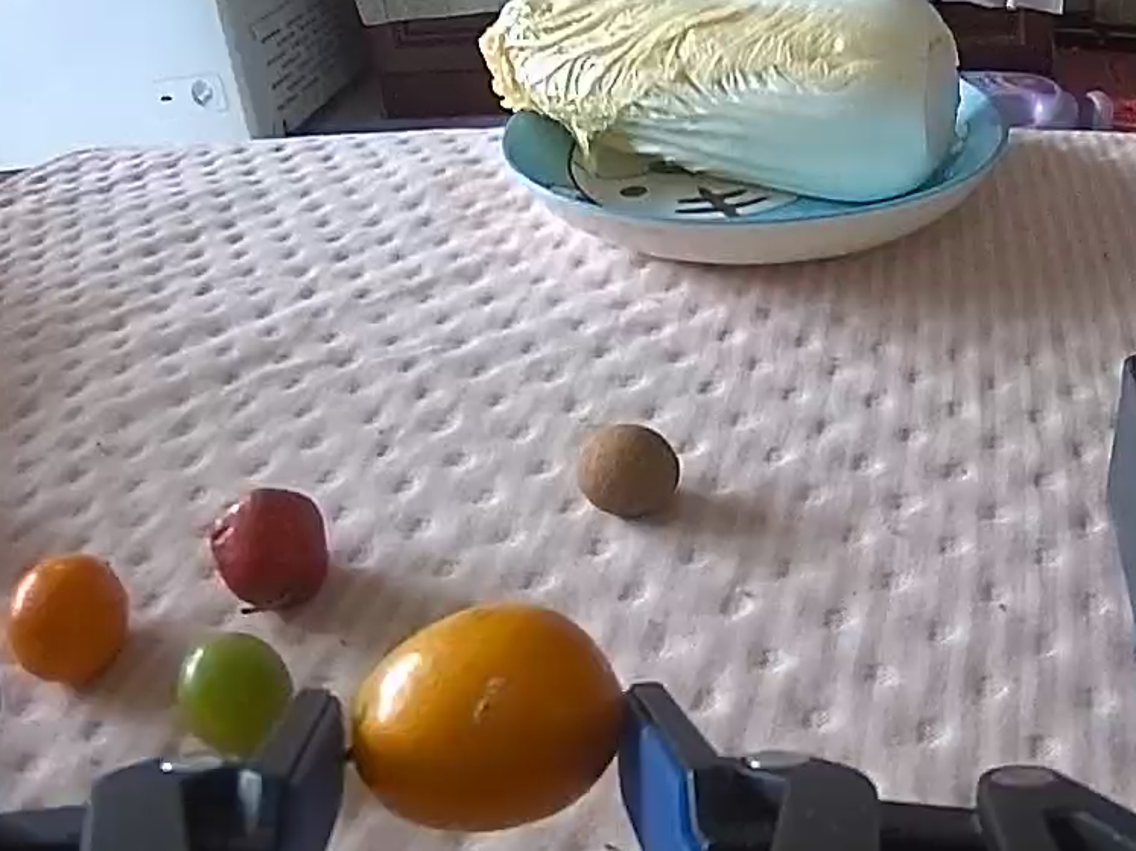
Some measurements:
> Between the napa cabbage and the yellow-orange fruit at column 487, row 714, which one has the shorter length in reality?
The yellow-orange fruit.
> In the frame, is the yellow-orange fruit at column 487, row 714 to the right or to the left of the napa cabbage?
Left.
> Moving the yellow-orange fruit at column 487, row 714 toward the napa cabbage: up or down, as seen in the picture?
Up.
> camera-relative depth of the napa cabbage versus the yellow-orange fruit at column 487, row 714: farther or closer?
Farther.
